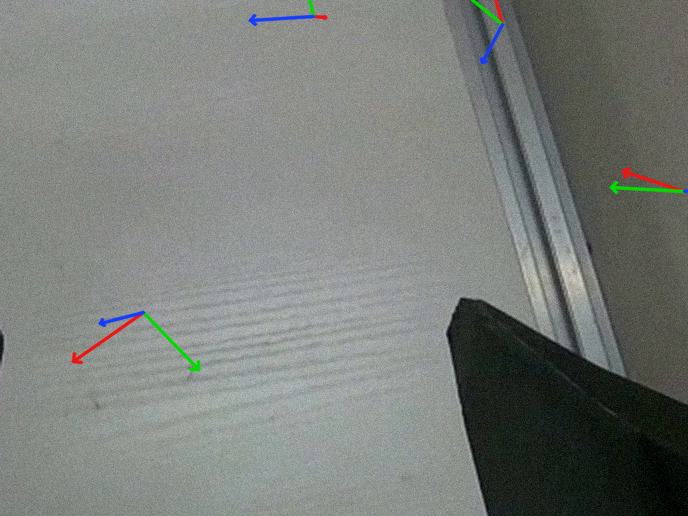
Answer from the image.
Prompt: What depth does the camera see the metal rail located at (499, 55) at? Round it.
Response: The scene depth at the metal rail located at (499, 55) is 37 cm.

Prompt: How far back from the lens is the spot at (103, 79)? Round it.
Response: Measured from the camera, the spot at (103, 79) is 33 cm away.

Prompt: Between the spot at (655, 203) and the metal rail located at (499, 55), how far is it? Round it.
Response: The direct distance between the metal rail located at (499, 55) and the spot at (655, 203) works out to 10 cm.

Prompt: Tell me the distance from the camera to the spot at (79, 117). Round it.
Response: Looking through the camera, the spot at (79, 117) is about 33 cm away.

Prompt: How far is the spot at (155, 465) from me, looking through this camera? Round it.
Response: Measured from the camera, the spot at (155, 465) is 29 cm away.

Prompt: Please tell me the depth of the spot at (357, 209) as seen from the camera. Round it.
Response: The picture puts the spot at (357, 209) at a depth of 33 cm.

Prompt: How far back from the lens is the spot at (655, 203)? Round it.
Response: The distance from the camera to the spot at (655, 203) is 34 cm.

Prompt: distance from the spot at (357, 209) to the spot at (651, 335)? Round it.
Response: The spot at (357, 209) and the spot at (651, 335) sit about 14 cm from each other.

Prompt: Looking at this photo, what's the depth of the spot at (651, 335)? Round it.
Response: The distance from the camera to the spot at (651, 335) is 35 cm.

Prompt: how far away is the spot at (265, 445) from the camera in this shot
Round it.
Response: From the viewpoint of this photo, the spot at (265, 445) is 30 cm away.

